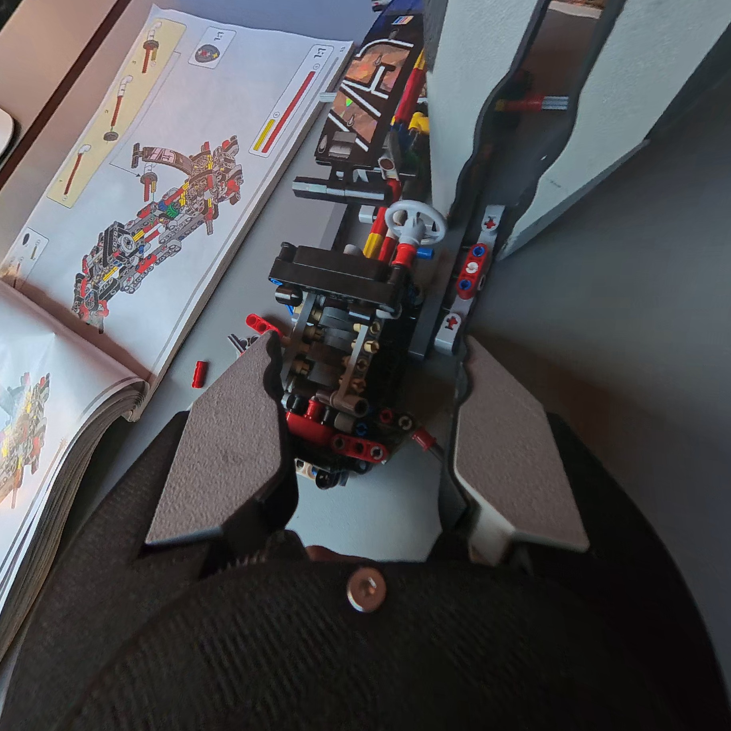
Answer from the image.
Relative to the red pin at [199, 373], how far back does the open booklet at [174, 168] sit, in cm? Reply in plain English.
The camera's distance to the open booklet at [174, 168] is greater than its distance to the red pin at [199, 373] by 4.1 centimeters.
I'm checking: the brick model at [344, 338] further than 6 centimeters from the camera?
Yes.
how far away is the red pin at [199, 373] from the open booklet at [174, 168]
Measure in cm. Reply in plain English.
The distance separating the open booklet at [174, 168] and the red pin at [199, 373] is roughly 15.2 centimeters.
